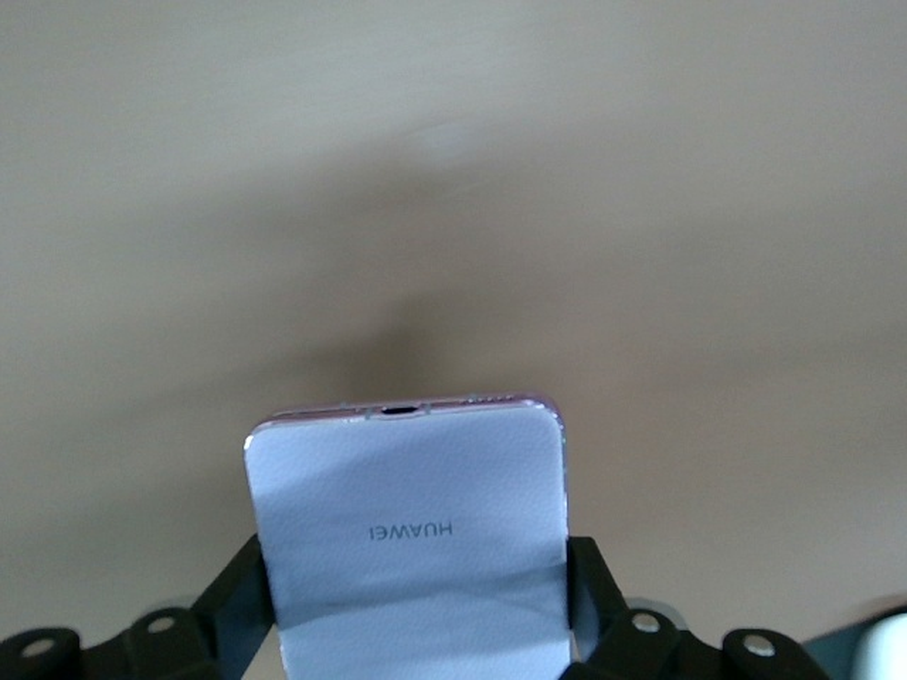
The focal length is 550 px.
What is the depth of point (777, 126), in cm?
26.0
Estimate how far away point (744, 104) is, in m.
0.254
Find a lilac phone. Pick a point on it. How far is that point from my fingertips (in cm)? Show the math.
Where the fingertips would meet: pixel (423, 553), depth ≈ 16.4 cm
Lilac phone: pixel (411, 517), depth ≈ 12.9 cm
Ahead = object depth - fingertip depth = 12.9 - 16.4 = -3.5 cm
Right of the fingertips ≈ -0.1 cm
Down from the fingertips ≈ -2.2 cm
Straight-line distance = √(ahead² + right² + down²) = √((-3.5)² + (-0.1)² + (-2.2)²) = 4.1 cm
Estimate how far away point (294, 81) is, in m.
0.228
